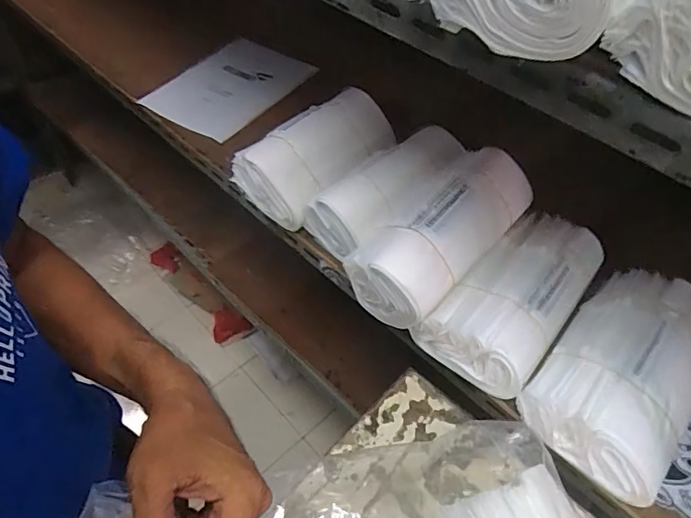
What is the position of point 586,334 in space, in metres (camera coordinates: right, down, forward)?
(0.282, 0.089, 0.584)

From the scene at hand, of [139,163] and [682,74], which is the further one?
[139,163]

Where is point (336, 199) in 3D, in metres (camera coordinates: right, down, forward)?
(-0.012, -0.081, 0.670)

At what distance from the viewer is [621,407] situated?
508 millimetres

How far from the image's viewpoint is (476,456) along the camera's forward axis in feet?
1.910

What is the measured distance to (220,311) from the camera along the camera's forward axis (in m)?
1.535

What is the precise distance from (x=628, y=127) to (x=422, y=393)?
16.06 inches

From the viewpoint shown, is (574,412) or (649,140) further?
(574,412)

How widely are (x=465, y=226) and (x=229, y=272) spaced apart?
0.727m

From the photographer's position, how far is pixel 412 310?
59.5 cm

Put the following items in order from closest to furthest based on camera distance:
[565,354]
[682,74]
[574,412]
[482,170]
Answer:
1. [682,74]
2. [574,412]
3. [565,354]
4. [482,170]

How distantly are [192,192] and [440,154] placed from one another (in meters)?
0.712

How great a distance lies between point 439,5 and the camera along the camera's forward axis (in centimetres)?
36.9

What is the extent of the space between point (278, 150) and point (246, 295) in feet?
1.752

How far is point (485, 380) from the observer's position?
0.598 m

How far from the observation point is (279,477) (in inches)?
23.14

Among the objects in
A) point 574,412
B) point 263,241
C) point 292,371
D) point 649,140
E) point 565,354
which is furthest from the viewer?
point 292,371

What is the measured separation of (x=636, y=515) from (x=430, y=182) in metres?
0.455

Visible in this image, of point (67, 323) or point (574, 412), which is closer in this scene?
point (67, 323)

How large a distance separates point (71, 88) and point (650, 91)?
131.9cm

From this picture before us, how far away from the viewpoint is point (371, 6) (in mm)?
452

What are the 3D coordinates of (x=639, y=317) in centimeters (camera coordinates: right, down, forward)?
(34.1, 6.9, 58.3)

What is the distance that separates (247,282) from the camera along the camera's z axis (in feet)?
3.833
